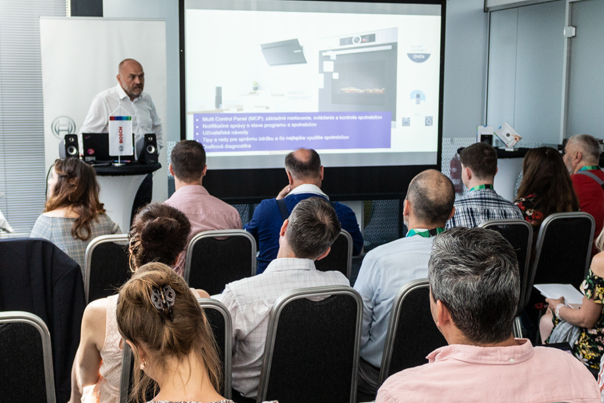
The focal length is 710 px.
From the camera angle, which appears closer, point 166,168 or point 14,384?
point 14,384

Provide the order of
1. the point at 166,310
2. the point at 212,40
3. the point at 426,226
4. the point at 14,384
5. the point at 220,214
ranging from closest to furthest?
the point at 166,310 < the point at 14,384 < the point at 426,226 < the point at 220,214 < the point at 212,40

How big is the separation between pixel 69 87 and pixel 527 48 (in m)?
5.23

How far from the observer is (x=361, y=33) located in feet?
24.0

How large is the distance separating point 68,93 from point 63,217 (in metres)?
4.21

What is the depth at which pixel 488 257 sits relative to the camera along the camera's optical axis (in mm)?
1517

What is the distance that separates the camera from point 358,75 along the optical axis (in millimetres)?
7355

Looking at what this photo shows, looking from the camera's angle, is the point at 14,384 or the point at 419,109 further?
the point at 419,109

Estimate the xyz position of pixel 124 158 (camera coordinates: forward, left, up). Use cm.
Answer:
(547, 137, 33)

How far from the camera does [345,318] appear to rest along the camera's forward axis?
2370 mm

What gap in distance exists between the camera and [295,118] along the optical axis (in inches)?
284

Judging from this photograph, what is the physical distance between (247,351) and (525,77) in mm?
7057

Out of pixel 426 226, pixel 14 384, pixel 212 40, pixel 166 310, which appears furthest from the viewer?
pixel 212 40

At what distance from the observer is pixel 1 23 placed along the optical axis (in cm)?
755

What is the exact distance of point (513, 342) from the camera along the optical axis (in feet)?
4.99

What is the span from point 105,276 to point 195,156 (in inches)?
37.0

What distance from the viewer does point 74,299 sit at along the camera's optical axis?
9.06ft

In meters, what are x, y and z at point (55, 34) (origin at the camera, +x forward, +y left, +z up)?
(7.01, 2.44, 1.65)

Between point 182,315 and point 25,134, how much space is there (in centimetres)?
693

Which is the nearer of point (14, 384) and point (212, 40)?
point (14, 384)

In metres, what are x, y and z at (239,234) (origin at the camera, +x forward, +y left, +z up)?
(3.30, 0.29, -0.15)

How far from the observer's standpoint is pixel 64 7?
7785mm

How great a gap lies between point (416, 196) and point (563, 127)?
18.3ft
